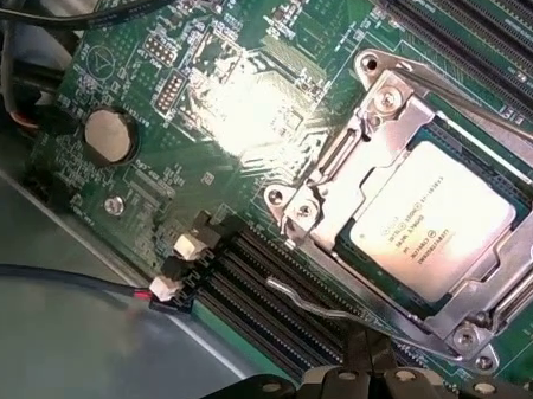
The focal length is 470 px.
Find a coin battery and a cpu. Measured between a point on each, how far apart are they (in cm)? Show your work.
Coin battery: at (108, 135), depth ≈ 17.5 cm
Cpu: at (431, 229), depth ≈ 15.0 cm
Offset across the image ≈ 12.1 cm
Depth offset = 17.5 - 15.0 = 2.5 cm
Straight-line distance = √(offset across the image² + depth offset²) = √(12.1² + 2.5²) = 12.4 cm
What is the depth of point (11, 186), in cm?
18.7
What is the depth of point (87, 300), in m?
0.167
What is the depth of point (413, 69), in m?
0.146
